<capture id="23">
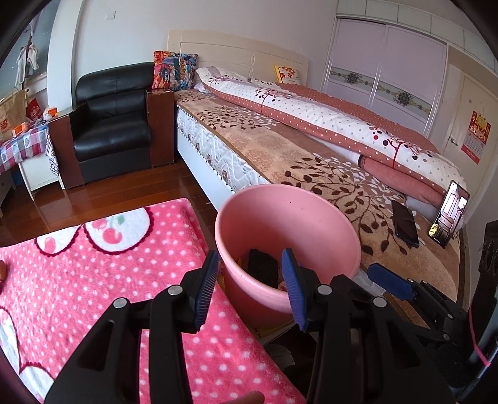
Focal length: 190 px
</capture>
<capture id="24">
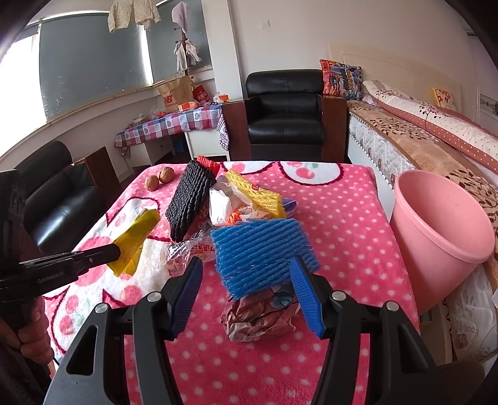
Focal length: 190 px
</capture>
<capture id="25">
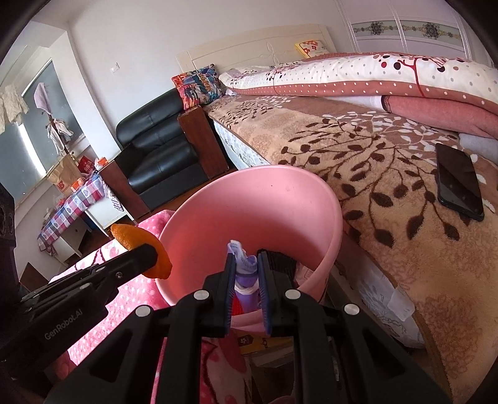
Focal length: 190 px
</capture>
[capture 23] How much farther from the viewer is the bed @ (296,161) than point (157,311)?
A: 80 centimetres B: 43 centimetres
B
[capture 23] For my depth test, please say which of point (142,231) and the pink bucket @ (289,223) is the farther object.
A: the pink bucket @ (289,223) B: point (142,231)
A
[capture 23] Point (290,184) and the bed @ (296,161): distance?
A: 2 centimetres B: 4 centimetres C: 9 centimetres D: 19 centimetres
C
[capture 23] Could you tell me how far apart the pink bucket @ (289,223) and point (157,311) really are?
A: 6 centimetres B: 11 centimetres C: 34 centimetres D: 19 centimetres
C
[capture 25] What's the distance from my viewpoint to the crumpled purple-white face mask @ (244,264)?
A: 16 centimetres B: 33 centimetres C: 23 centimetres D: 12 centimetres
D
